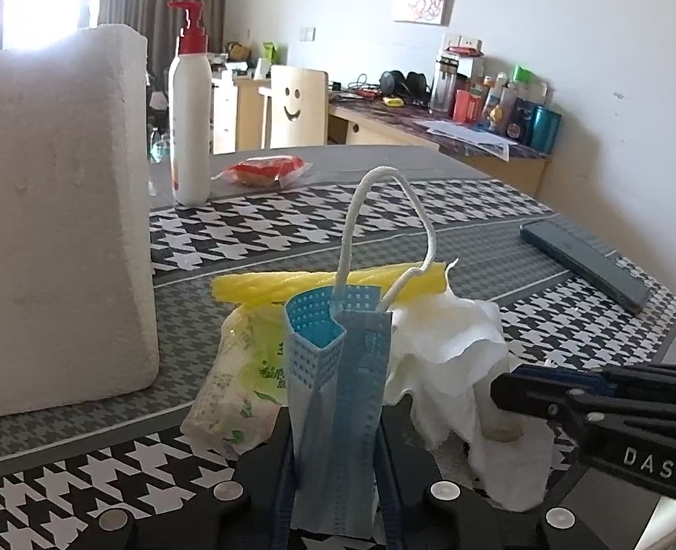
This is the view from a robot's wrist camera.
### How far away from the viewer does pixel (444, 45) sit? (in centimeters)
~129.9 centimetres

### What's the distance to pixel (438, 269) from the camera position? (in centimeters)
~20.3 centimetres

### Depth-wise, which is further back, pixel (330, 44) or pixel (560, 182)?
Pixel (330, 44)

